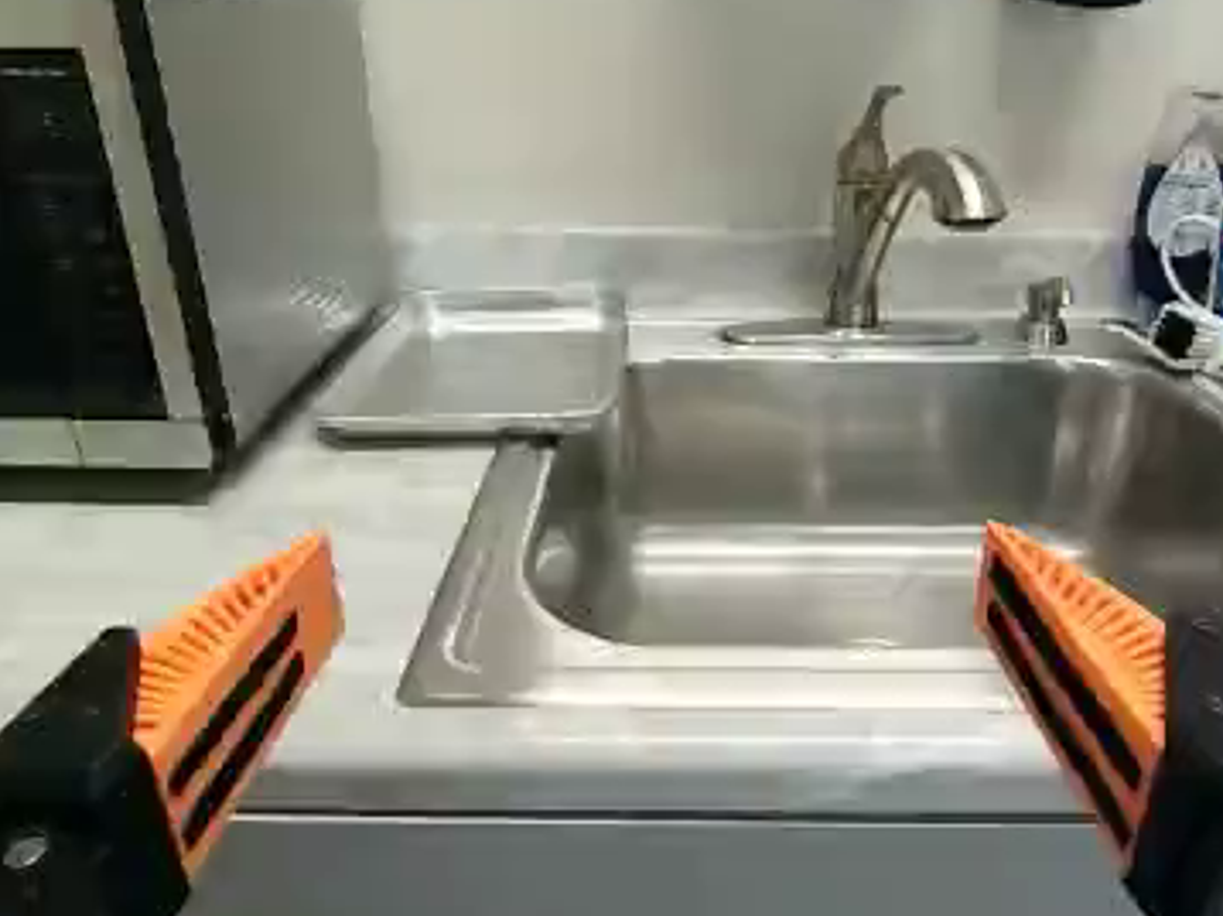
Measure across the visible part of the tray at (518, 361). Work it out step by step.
Actual size ≈ 25.0 cm
Endpoints: (350, 370), (623, 357)
Size in the image = √((623 - 350)² + (370 - 357)²) = 273 px
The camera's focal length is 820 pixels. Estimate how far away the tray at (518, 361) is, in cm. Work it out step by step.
Distance from the camera = focal length × actual size / size in the image = 820 × 25.0 / 273 = 75.1 cm
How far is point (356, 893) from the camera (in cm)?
39.0
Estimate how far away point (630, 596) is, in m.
0.747
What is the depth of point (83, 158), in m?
0.459
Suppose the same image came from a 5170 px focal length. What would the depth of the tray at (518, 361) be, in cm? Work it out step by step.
Distance from the camera = focal length × actual size / size in the image = 5170 × 25.0 / 273 = 473.4 cm
